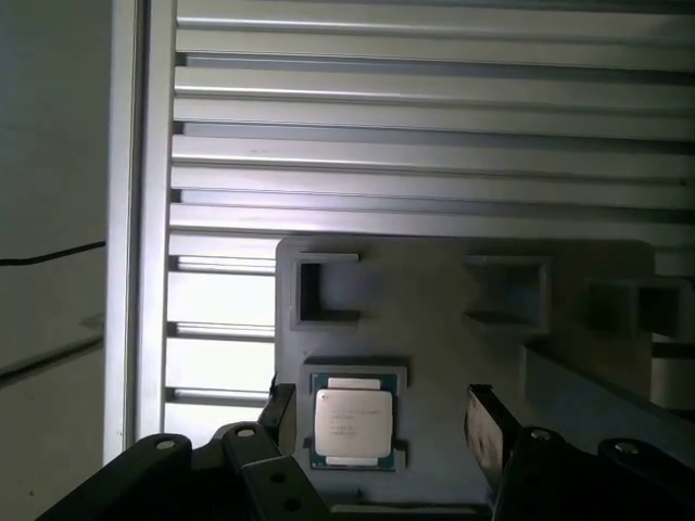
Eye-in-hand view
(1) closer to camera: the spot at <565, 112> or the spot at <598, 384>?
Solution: the spot at <598, 384>
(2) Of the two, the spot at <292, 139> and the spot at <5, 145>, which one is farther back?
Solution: the spot at <5, 145>
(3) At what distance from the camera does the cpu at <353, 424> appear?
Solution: 23.3 cm
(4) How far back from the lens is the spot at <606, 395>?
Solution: 16.4 cm
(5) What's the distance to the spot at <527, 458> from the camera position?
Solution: 9.2 cm
